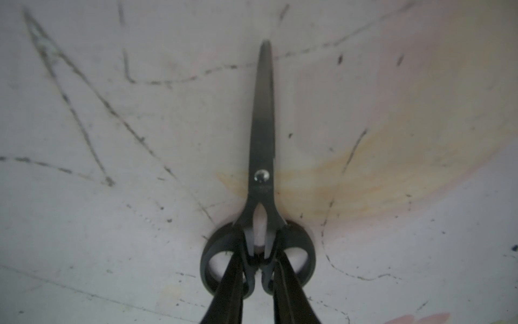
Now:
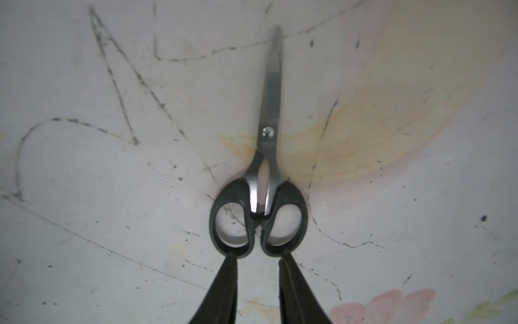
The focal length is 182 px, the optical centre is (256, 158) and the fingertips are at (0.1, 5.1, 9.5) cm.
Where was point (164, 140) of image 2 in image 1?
[146, 179]
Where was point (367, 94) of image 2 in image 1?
[404, 122]
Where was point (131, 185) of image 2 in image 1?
[109, 229]
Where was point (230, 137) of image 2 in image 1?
[230, 174]
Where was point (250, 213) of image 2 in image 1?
[247, 258]
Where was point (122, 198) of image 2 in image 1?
[99, 243]
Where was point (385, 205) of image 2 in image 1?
[409, 238]
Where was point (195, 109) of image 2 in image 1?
[184, 143]
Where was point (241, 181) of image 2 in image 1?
[233, 229]
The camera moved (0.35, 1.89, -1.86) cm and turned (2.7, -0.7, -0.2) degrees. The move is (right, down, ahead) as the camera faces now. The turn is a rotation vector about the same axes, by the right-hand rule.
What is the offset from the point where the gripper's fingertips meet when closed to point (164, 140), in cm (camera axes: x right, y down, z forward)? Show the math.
In image 1: (146, 179)
Lens distortion: small
With the camera's turn undone = (146, 179) rotated by (-2.7, 0.7, 0.2) degrees = (148, 187)
Parallax in y = 187 − 140 = 47 px
Pixels from centre = 187 − 158 = 29 px
Depth = (focal length × move down − pixels from centre × move ahead) ÷ parallax = (182 × 1.89 − 29 × (-1.86)) ÷ 47 = (343.98 − (-53.94)) ÷ 47 = 397.92 ÷ 47 = 8.5 cm
Right of the camera = (x − centre x) × depth ÷ focal length = (164 − 256) × 8.5 ÷ 182 = -4.3 cm
Down from the camera = (y − centre y) × depth ÷ focal length = (140 − 158) × 8.5 ÷ 182 = -0.8 cm
From the fingertips = (right, down, depth) − fingertips = (-4.3, -0.8, 8.5) − (0.1, 5.1, 9.5) = (-4.4, -5.9, -1.0) cm
Between the fingers? no
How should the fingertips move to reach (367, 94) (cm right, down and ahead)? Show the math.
In image 1: (404, 122)
Lens distortion: small
With the camera's turn undone = (404, 122) rotated by (-2.7, 0.7, 0.2) degrees = (407, 131)
Parallax in x = 407 − 367 = 40 px
Pixels from centre = 407 − 256 = 151 px
Depth = (focal length × move right − pixels from centre × move ahead) ÷ parallax = (182 × 0.35 − 151 × (-1.86)) ÷ 40 = (63.7 − (-280.86)) ÷ 40 = 344.56 ÷ 40 = 8.6 cm
Right of the camera ≈ 5.3 cm
Down from the camera ≈ -2.8 cm
From the fingertips = (right, down, depth) − fingertips = (5.3, -2.8, 8.6) − (0.1, 5.1, 9.5) = (5.2, -7.9, -0.9) cm
Between the fingers? no
